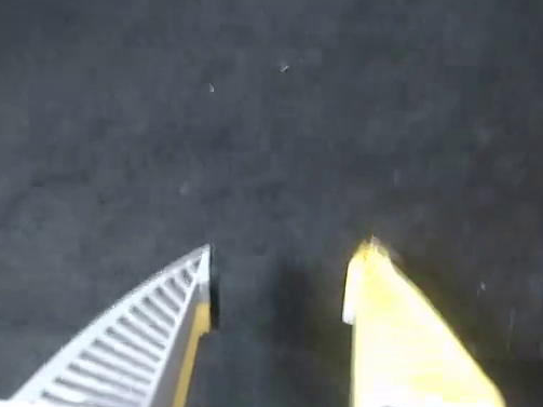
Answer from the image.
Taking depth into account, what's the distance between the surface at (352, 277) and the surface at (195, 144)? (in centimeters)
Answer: Straight-line distance, the surface at (352, 277) to the surface at (195, 144): 6.3 centimeters.
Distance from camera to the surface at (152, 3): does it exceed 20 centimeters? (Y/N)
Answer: N
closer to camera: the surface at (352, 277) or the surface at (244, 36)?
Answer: Weighing the surface at (352, 277) against the surface at (244, 36) for camera distance, the nearer is the surface at (352, 277).
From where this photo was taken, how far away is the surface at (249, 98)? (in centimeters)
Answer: The range from the camera to the surface at (249, 98) is 14.8 centimeters.
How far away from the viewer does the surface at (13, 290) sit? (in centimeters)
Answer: Looking through the camera, the surface at (13, 290) is about 15.0 centimeters away.
